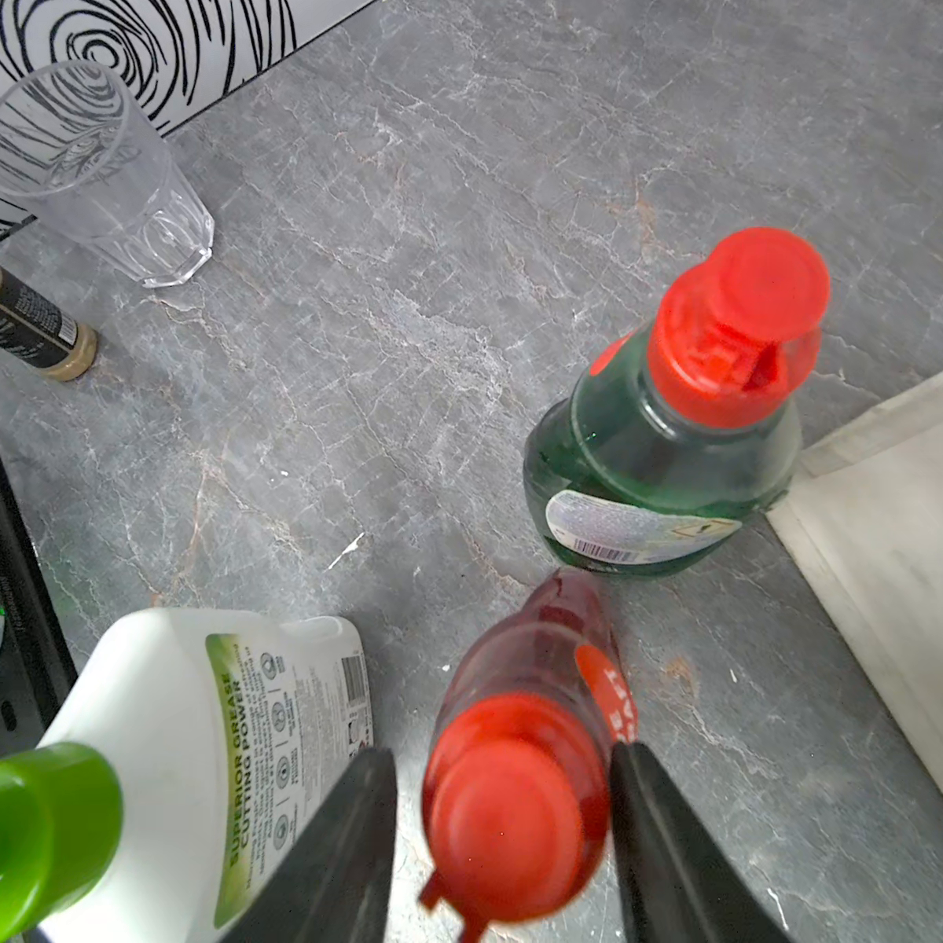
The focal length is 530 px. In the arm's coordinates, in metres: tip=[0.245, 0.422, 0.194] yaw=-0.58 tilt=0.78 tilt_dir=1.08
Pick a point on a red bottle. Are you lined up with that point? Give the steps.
Red bottle: pixel (539, 709)
Where the gripper would land if lowered vertically: (503, 769)
Gap right in the picture ≈ 0.007 m
Gap up in the picture ≈ 0.012 m
Picture right, in the arm's axes = (cos(yaw), sin(yaw)) = (cos(-0.58), sin(-0.58)) = (0.836, -0.548)
Picture up, in the arm's axes = (-sin(yaw), cos(yaw)) = (0.548, 0.836)
Move = gap right * picture right + gap up * picture up = 0.007 * (0.836, -0.548) + 0.012 * (0.548, 0.836) = (0.012, 0.006) m
Goal = tip + move = (0.245, 0.422) + (0.012, 0.006) = (0.257, 0.428) m
Distance to move = sqrt(0.012^2 + 0.006^2) = 0.013 m
Lined up (within 0.02 m)? 0.013 < 0.02, so yes
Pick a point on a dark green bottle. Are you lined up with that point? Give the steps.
Dark green bottle: pixel (665, 453)
Where the gripper would land if lowered vertically: (503, 769)
Gap right in the picture ≈ 0.037 m
Gap up in the picture ≈ 0.061 m
Picture right, in the arm's axes = (cos(yaw), sin(yaw)) = (cos(-0.58), sin(-0.58)) = (0.836, -0.548)
Picture up, in the arm's axes = (-sin(yaw), cos(yaw)) = (0.548, 0.836)
Move = gap right * picture right + gap up * picture up = 0.037 * (0.836, -0.548) + 0.061 * (0.548, 0.836) = (0.064, 0.031) m
Goal = tip + move = (0.245, 0.422) + (0.064, 0.031) = (0.309, 0.453) m
Distance to move = sqrt(0.064^2 + 0.031^2) = 0.071 m
Lined up (within 0.02 m)? 0.071 >= 0.02, so no
